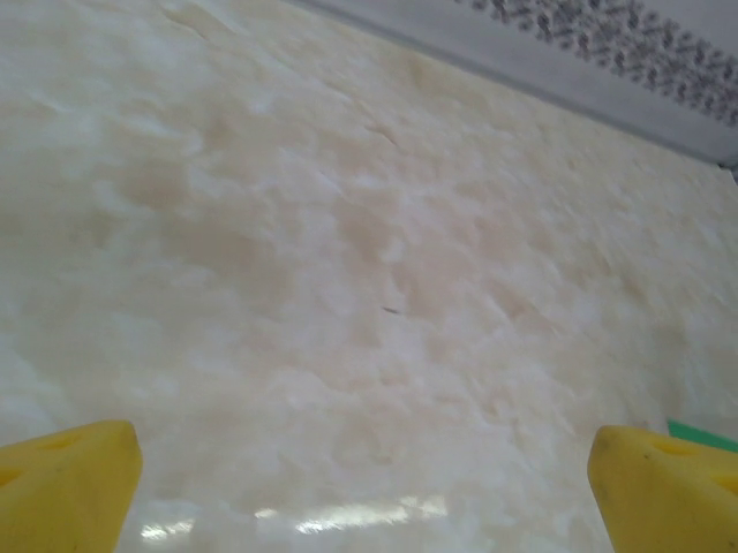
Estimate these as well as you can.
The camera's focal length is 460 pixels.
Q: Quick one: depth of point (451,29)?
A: 0.447m
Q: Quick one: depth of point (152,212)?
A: 0.248m
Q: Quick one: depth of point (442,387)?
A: 0.286m
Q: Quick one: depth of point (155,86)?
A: 0.281m
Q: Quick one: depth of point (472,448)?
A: 0.277m
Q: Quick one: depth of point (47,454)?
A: 0.075m
